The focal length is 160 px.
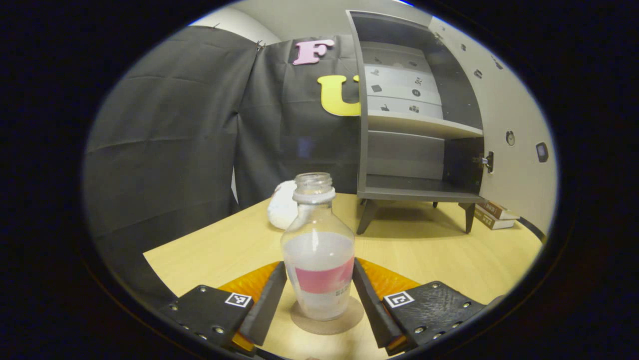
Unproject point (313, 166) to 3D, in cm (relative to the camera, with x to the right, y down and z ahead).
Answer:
(-2.9, -11.0, 94.4)

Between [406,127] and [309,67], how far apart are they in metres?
0.868

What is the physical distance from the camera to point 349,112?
0.800 metres

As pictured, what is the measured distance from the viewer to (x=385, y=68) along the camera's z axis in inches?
20.58

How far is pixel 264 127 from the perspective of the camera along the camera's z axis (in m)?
0.942

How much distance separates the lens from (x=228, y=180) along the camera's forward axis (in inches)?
38.12

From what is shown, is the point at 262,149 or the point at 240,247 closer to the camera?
the point at 240,247

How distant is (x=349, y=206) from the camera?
672mm

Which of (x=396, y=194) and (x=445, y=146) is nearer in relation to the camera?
(x=396, y=194)

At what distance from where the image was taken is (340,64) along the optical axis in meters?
0.770

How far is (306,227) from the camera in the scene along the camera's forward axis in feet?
0.377

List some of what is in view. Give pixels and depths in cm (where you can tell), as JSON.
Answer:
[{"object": "grey cabinet", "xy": [414, 130], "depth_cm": 43.3}, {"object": "bottle", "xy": [319, 250], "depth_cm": 10.4}, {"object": "round coaster", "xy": [327, 320]}]

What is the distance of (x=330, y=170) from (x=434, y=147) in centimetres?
58.0

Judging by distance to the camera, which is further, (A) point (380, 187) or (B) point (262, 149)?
(B) point (262, 149)

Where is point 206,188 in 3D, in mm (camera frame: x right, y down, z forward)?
(-689, 40, 812)

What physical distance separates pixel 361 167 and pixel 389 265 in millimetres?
263

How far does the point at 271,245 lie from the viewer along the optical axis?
38.3cm
